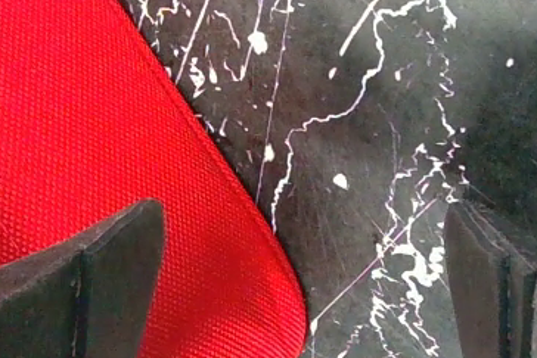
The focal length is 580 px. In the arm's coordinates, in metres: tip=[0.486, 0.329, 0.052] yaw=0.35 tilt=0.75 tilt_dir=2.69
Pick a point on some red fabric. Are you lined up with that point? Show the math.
Red fabric: at (18, 78)
Going straight down, the gripper lands at: (359, 171)
Error right in the image ≈ -0.078 m
Error up in the image ≈ 0.028 m
Image right, in the arm's axes = (cos(yaw), sin(yaw)) = (cos(0.35), sin(0.35)) = (0.939, 0.343)
Image up, in the arm's axes = (-sin(yaw), cos(yaw)) = (-0.343, 0.939)
Move = error right × image right + error up × image up = -0.078 × (0.939, 0.343) + 0.028 × (-0.343, 0.939) = (-0.083, 0.000) m
Target = tip + move = (0.486, 0.329) + (-0.083, 0.000) = (0.403, 0.329) m
Length of the move = √((-0.083)² + 0.000²) = 0.083 m
Lined up (within 0.02 m)? 0.083 ≥ 0.02, so no
